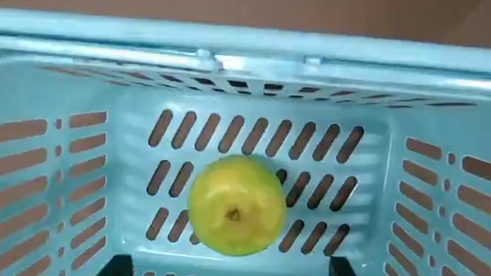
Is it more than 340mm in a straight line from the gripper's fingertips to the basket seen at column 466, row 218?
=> no
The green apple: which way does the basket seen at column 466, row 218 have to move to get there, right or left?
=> left
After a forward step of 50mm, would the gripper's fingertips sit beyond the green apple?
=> no
